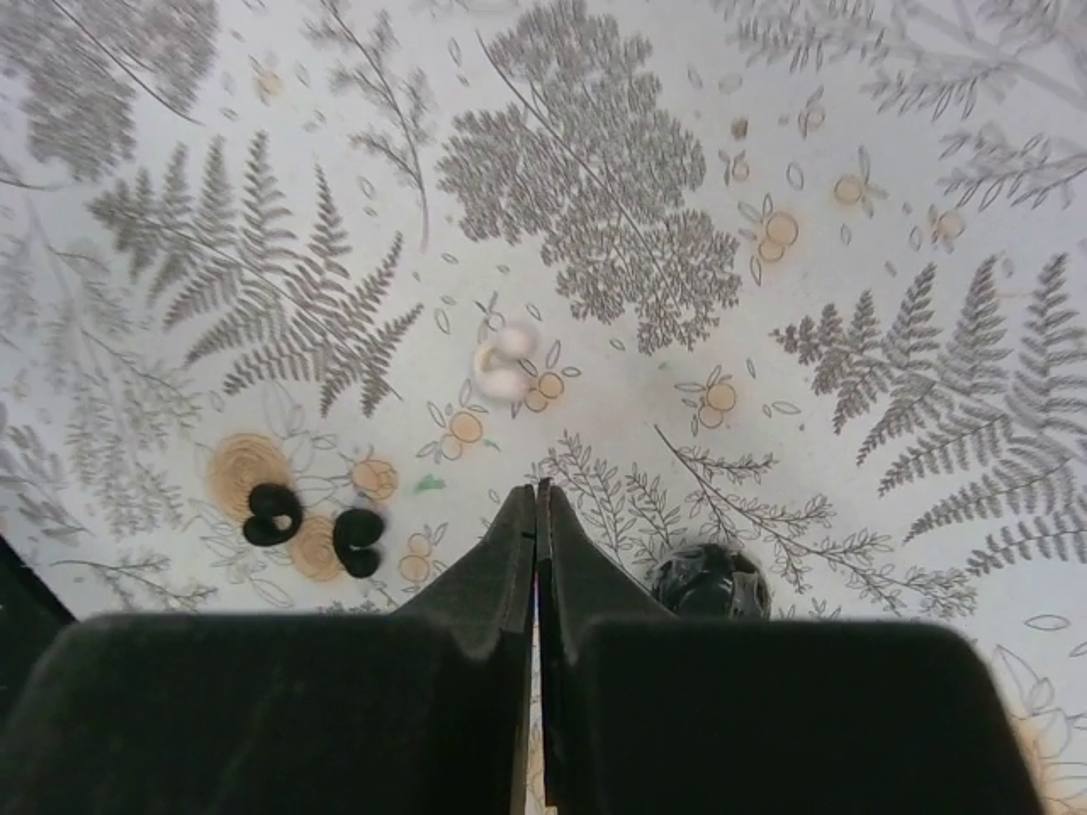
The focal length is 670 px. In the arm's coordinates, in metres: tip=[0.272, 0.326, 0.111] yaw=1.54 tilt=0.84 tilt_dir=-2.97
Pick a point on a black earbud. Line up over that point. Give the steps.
Black earbud: at (360, 527)
Where the gripper would land: (600, 453)
Offset right in the image ~ -0.091 m
Offset up in the image ~ -0.031 m
Image right, in the arm's axes = (cos(yaw), sin(yaw)) = (cos(1.54), sin(1.54)) = (0.031, 1.000)
Image up, in the arm's axes = (-sin(yaw), cos(yaw)) = (-1.000, 0.031)
Move = offset right * image right + offset up * image up = -0.091 * (0.031, 1.000) + (-0.031) * (-1.000, 0.031) = (0.028, -0.092) m
Target = tip + move = (0.272, 0.326) + (0.028, -0.092) = (0.300, 0.234) m
Distance to move = sqrt(0.028**2 + (-0.092)**2) = 0.096 m
Lined up already (within 0.02 m)? 0.096 >= 0.02, so no
